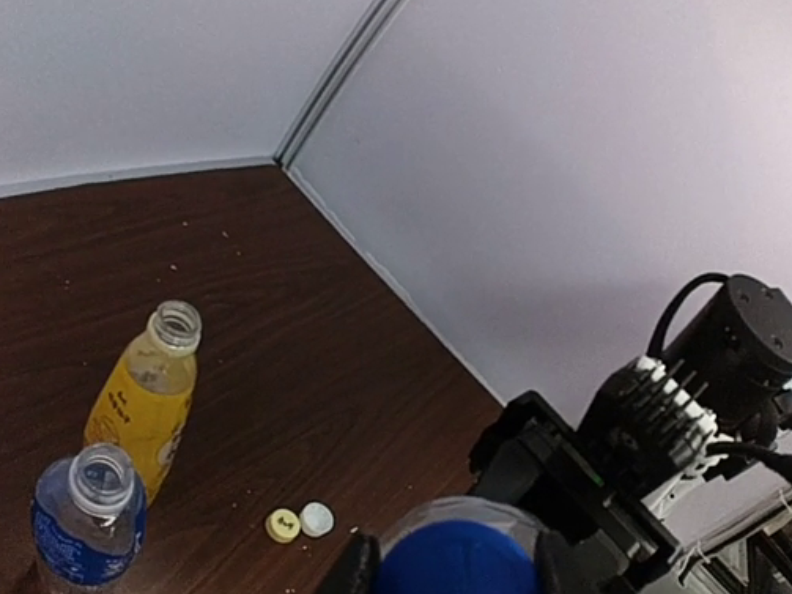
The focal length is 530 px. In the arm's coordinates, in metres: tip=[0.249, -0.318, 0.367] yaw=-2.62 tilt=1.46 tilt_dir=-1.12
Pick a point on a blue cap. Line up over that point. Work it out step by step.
Blue cap: pixel (455, 582)
Spot straight below the gripper: (456, 557)
Gap right in the picture ≈ -0.007 m
Gap up in the picture ≈ -0.011 m
Picture right, in the arm's axes = (cos(yaw), sin(yaw)) = (cos(-2.62), sin(-2.62)) = (-0.867, -0.498)
Picture up, in the arm's axes = (-sin(yaw), cos(yaw)) = (0.498, -0.867)
Move = gap right * picture right + gap up * picture up = -0.007 * (-0.867, -0.498) + (-0.011) * (0.498, -0.867) = (0.001, 0.013) m
New position = tip + move = (0.249, -0.318) + (0.001, 0.013) = (0.250, -0.305) m
Length of the move = sqrt(0.001^2 + 0.013^2) = 0.013 m
Lined up before the move (within 0.02 m)? 0.013 < 0.02, so yes
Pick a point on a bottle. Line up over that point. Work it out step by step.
Bottle: pixel (144, 400)
Spot straight below the gripper: (456, 557)
Gap right in the picture ≈ -0.086 m
Gap up in the picture ≈ 0.138 m
Picture right, in the arm's axes = (cos(yaw), sin(yaw)) = (cos(-2.62), sin(-2.62)) = (-0.867, -0.498)
Picture up, in the arm's axes = (-sin(yaw), cos(yaw)) = (0.498, -0.867)
Move = gap right * picture right + gap up * picture up = -0.086 * (-0.867, -0.498) + 0.138 * (0.498, -0.867) = (0.143, -0.077) m
New position = tip + move = (0.249, -0.318) + (0.143, -0.077) = (0.392, -0.395) m
Length of the move = sqrt(0.143^2 + (-0.077)^2) = 0.162 m
Lined up before the move (within 0.02 m)? 0.162 >= 0.02, so no
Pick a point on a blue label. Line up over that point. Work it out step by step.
Blue label: pixel (81, 564)
Spot straight below the gripper: (456, 557)
Gap right in the picture ≈ -0.078 m
Gap up in the picture ≈ 0.039 m
Picture right, in the arm's axes = (cos(yaw), sin(yaw)) = (cos(-2.62), sin(-2.62)) = (-0.867, -0.498)
Picture up, in the arm's axes = (-sin(yaw), cos(yaw)) = (0.498, -0.867)
Move = gap right * picture right + gap up * picture up = -0.078 * (-0.867, -0.498) + 0.039 * (0.498, -0.867) = (0.087, 0.005) m
New position = tip + move = (0.249, -0.318) + (0.087, 0.005) = (0.336, -0.313) m
Length of the move = sqrt(0.087^2 + 0.005^2) = 0.087 m
Lined up before the move (within 0.02 m)? 0.087 >= 0.02, so no
